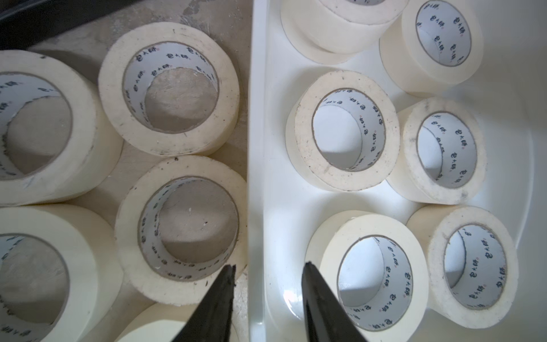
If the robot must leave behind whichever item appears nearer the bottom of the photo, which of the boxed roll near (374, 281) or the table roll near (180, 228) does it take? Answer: the table roll
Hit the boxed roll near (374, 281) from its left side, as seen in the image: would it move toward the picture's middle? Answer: no
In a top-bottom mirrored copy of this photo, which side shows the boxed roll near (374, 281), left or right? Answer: right
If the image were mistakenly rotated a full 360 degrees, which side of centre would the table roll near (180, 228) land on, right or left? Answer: left
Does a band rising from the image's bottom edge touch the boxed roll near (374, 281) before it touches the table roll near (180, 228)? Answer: yes
